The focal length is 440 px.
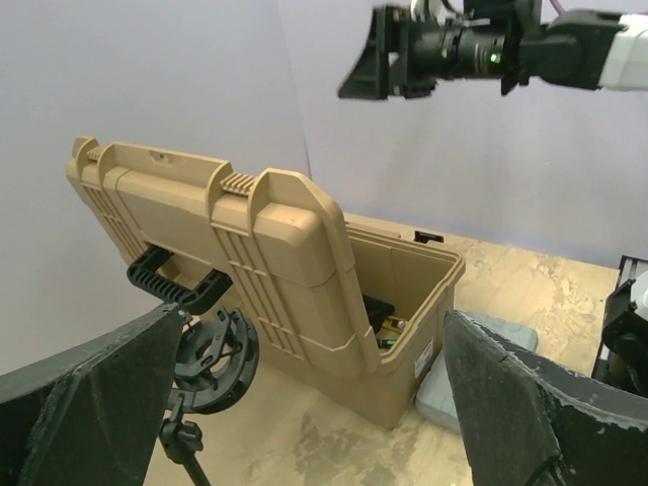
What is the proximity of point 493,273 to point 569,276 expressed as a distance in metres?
0.13

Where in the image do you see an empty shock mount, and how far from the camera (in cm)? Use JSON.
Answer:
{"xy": [209, 359], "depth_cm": 33.5}

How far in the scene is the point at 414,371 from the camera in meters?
0.59

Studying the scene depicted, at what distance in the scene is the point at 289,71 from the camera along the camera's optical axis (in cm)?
102.7

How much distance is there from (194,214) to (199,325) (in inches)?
4.15

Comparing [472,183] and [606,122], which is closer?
[606,122]

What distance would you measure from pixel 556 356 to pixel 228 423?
0.51 m

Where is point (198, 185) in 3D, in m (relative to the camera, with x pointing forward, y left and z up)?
(0.428, 0.122, 0.056)

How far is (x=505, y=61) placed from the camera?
0.42m

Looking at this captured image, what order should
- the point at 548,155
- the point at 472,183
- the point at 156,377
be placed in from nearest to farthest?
the point at 156,377 < the point at 548,155 < the point at 472,183

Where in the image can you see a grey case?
[440,390]

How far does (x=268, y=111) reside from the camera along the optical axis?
1004 millimetres

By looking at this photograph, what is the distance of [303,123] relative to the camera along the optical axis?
3.615 ft

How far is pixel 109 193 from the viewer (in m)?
0.52

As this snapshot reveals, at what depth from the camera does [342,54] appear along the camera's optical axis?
927mm

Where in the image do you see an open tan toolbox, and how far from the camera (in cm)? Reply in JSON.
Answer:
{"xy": [305, 253], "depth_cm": 34.6}

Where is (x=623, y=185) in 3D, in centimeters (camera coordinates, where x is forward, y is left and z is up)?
(72.3, -51.1, 9.8)

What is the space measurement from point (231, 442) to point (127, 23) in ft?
2.21

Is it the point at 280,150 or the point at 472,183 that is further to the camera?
the point at 280,150

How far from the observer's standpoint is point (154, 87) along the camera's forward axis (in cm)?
76.7
